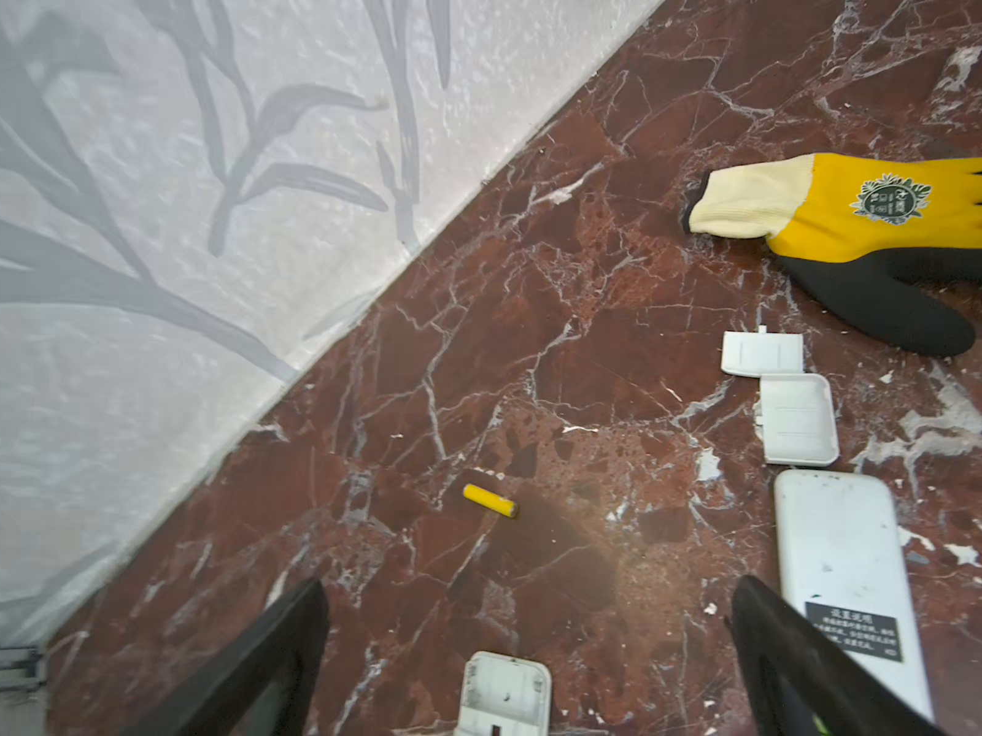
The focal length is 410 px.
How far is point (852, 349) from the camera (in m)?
0.271
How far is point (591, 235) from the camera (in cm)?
39.7
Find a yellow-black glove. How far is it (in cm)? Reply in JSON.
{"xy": [865, 226], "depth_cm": 27.0}
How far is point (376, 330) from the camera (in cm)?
44.8
